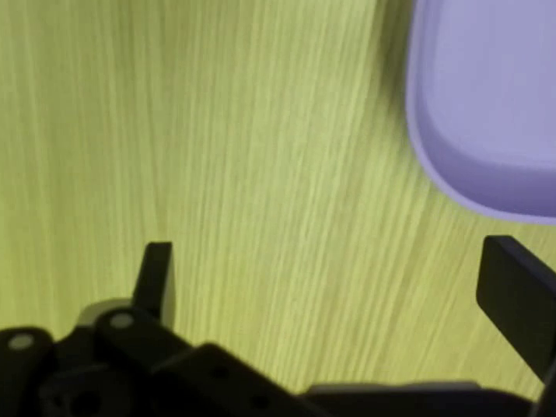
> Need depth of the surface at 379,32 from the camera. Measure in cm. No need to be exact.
25
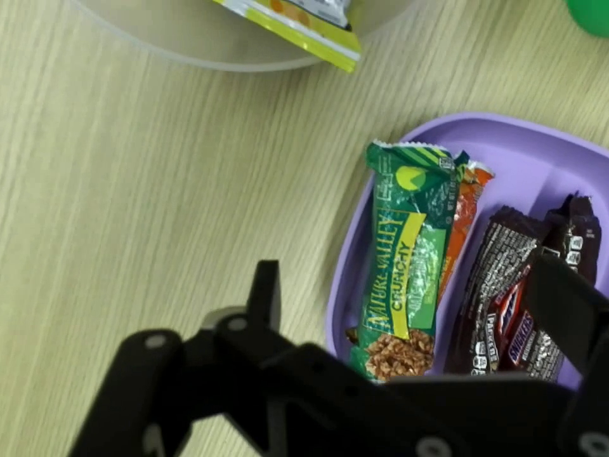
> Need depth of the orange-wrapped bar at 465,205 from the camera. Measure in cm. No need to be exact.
25
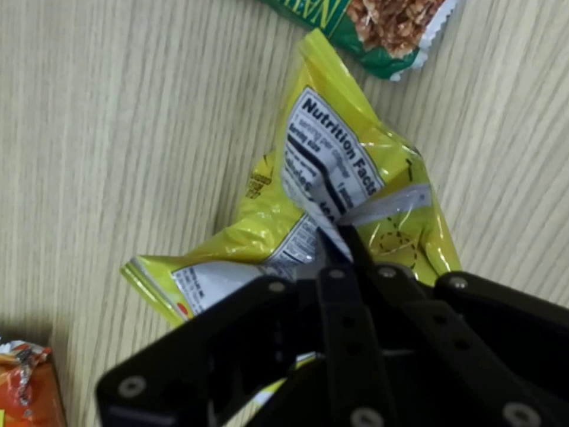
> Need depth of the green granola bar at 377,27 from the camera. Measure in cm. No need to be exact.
16
